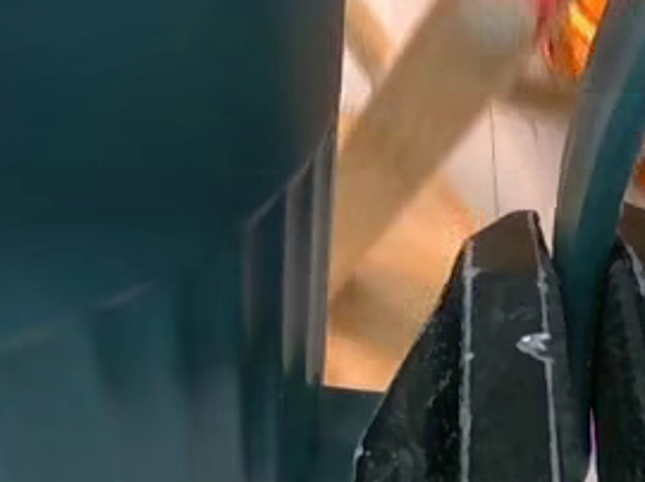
what is distance of the surface at <271, 282> to the camera
In cm, please. Answer in JSON.
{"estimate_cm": 8.9}

How far does the camera sit from the surface at <295, 87> in cm? Answer in JSON.
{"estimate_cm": 8.0}

Depth of the surface at <259, 297> from the viewer in cm? Answer in JSON.
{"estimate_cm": 8.9}

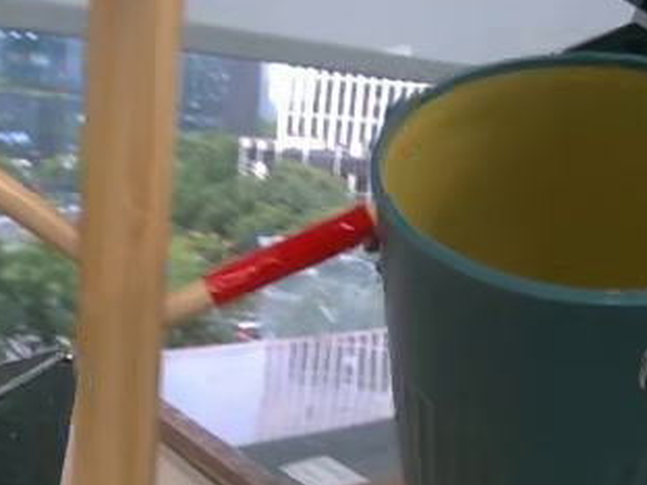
what is distance of the surface at <52, 222> to the camera
In cm, please. Answer in JSON.
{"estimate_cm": 18.8}

How far does the camera sit from the surface at <90, 73> in cm? Answer in JSON.
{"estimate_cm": 16.9}

Depth of the surface at <573, 131> from the viewer in cm? Answer in JSON.
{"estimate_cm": 19.5}

